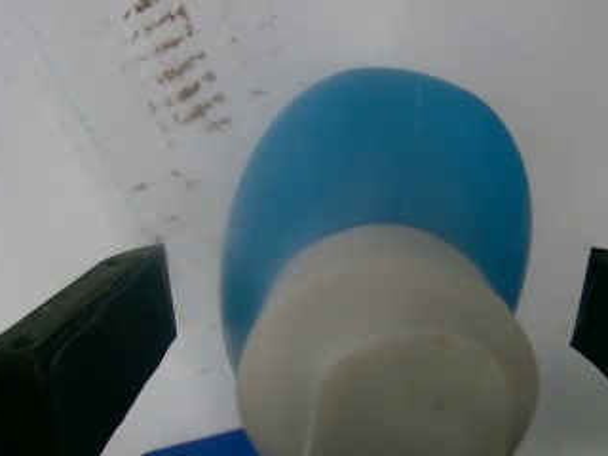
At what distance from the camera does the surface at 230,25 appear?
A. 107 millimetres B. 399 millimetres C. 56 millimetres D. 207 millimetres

D

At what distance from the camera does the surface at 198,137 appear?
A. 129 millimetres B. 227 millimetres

B

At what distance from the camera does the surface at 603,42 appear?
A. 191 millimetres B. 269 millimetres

A

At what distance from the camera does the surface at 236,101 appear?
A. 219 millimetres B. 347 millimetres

A

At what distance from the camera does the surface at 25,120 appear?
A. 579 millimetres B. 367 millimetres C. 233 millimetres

C

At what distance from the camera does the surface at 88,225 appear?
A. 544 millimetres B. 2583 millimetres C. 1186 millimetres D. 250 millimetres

D

